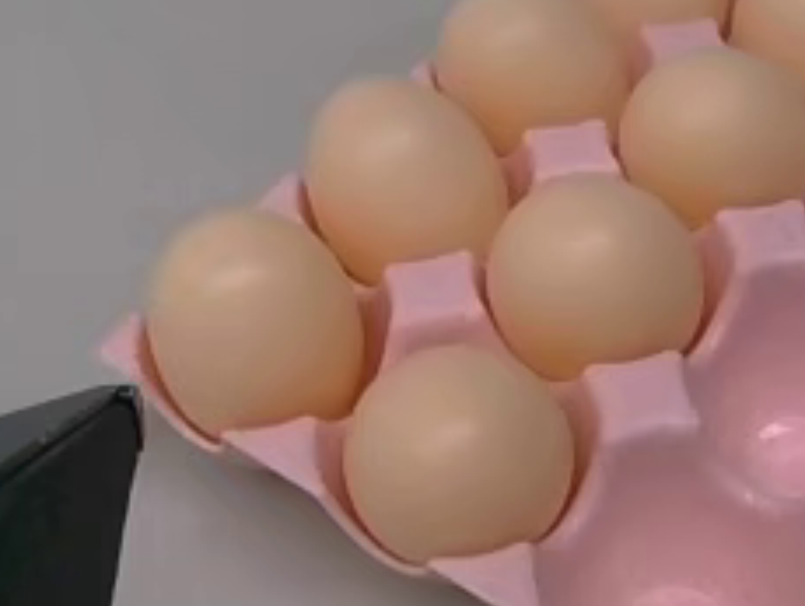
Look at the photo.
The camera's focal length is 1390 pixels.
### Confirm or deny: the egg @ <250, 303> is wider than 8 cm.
no

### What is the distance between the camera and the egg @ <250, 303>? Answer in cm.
The camera is 23.2 cm from the egg @ <250, 303>.

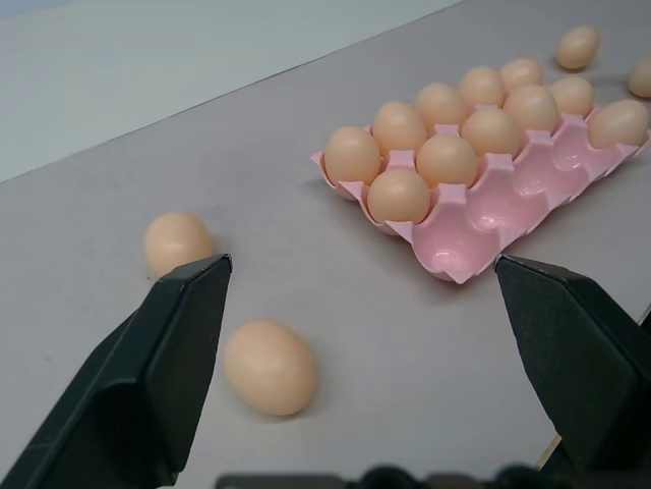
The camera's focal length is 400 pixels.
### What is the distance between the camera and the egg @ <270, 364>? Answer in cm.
The camera is 16.9 cm from the egg @ <270, 364>.

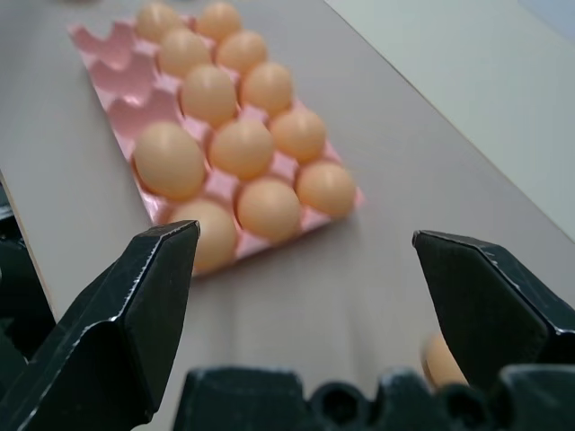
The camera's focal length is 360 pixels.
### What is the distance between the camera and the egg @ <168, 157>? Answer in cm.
The camera is 20.5 cm from the egg @ <168, 157>.

